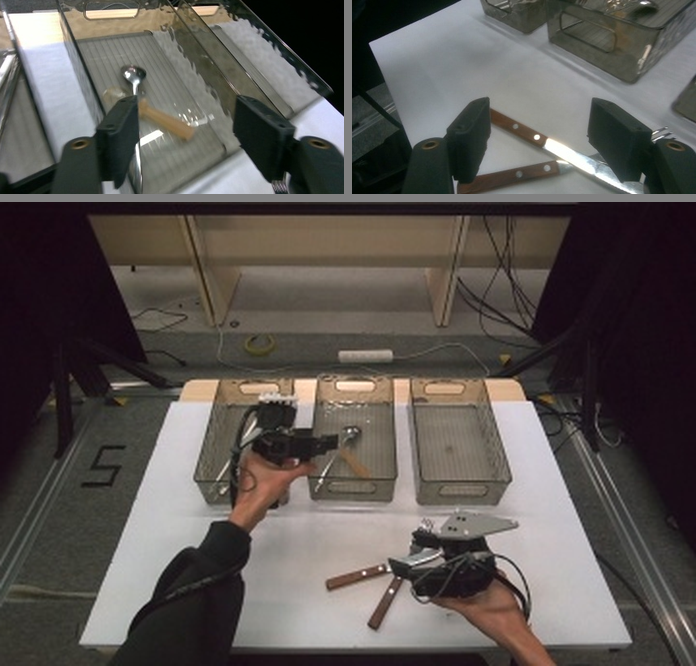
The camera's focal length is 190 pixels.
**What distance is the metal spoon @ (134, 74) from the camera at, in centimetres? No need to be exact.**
The z-distance from the camera to the metal spoon @ (134, 74) is 27 centimetres.

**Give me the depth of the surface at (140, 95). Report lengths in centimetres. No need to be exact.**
Looking through the camera, the surface at (140, 95) is about 26 centimetres away.

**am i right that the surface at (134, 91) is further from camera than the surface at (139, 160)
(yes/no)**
Yes.

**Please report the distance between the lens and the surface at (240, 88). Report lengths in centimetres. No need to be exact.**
The distance from the camera to the surface at (240, 88) is 26 centimetres.

